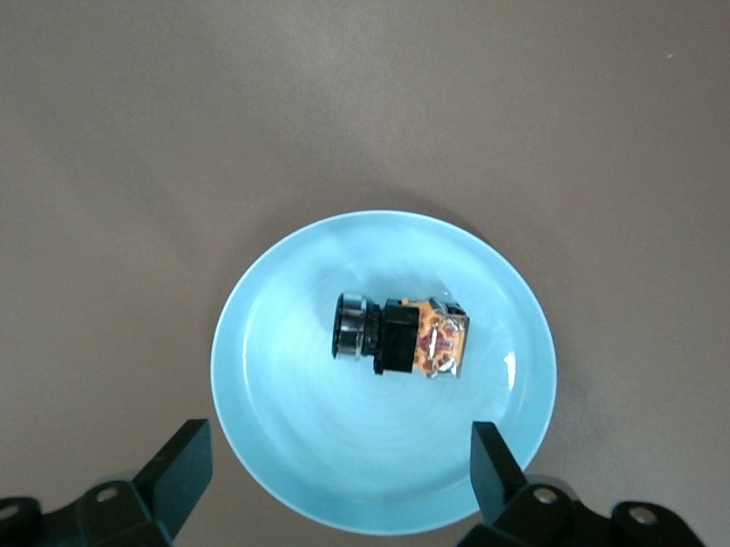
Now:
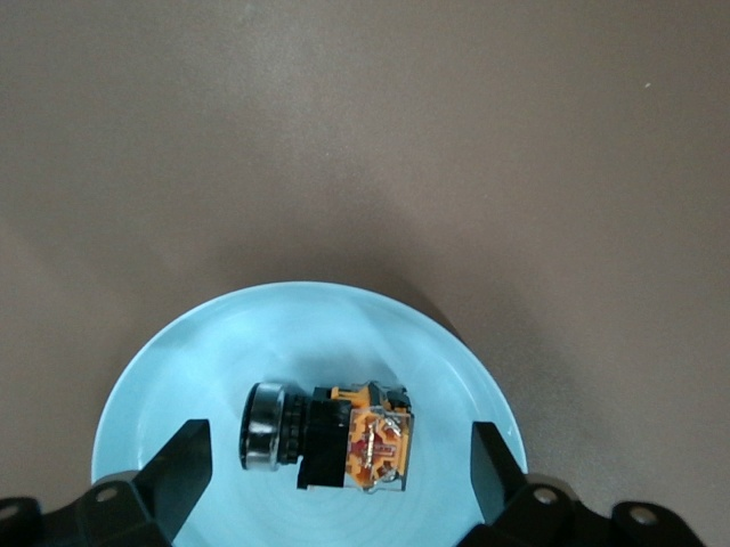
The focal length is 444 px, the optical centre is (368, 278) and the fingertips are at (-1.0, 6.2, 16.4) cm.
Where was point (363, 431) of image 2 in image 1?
[428, 329]
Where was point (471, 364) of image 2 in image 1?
[513, 280]
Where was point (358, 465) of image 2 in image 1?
[424, 356]
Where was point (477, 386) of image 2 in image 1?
[516, 299]
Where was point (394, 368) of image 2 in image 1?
[449, 285]
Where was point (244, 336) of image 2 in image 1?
[329, 256]
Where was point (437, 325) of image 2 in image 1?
[486, 246]
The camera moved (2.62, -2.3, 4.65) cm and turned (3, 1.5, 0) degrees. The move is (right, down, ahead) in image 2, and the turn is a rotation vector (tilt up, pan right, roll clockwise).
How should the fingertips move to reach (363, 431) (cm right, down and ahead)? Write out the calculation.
Match in image 1: (428, 329)
Lens distortion: small
With the camera's turn undone = (428, 329) rotated by (-3, -1.5, 0) degrees = (417, 353)
Shift in y = 353 − 431 = -78 px
Pixels from centre = 353 − 278 = 75 px
Depth = (focal length × move down − pixels from centre × move ahead) / shift = (444 × (-2.3) − 75 × 4.65) / (-78) = (-1021.2 − 348.75) / (-78) = -1369.95 / (-78) = 17.6 cm
Right of the camera = (x − centre x) × depth / focal length = (363 − 368) × 17.6 / 444 = -0.2 cm
Down from the camera = (y − centre y) × depth / focal length = (431 − 278) × 17.6 / 444 = 6.1 cm
From the fingertips = (right, down, depth) − fingertips = (-0.2, 6.1, 17.6) − (-1.0, 6.2, 16.4) = (0.8, -0.1, 1.2) cm
Between the fingers? maybe
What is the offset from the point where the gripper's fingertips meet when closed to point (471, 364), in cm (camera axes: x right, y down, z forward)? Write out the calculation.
Match in image 1: (513, 280)
Lens distortion: small
With the camera's turn undone = (513, 280) rotated by (-3, -1.5, 0) degrees = (500, 303)
Shift in y = 303 − 364 = -61 px
Pixels from centre = 303 − 278 = 25 px
Depth = (focal length × move down − pixels from centre × move ahead) / shift = (444 × (-2.3) − 25 × 4.65) / (-61) = (-1021.2 − 116.25) / (-61) = -1137.45 / (-61) = 18.6 cm
Right of the camera = (x − centre x) × depth / focal length = (471 − 368) × 18.6 / 444 = 4.3 cm
Down from the camera = (y − centre y) × depth / focal length = (364 − 278) × 18.6 / 444 = 3.6 cm
From the fingertips = (right, down, depth) − fingertips = (4.3, 3.6, 18.6) − (-1.0, 6.2, 16.4) = (5.3, -2.6, 2.2) cm
Between the fingers? no
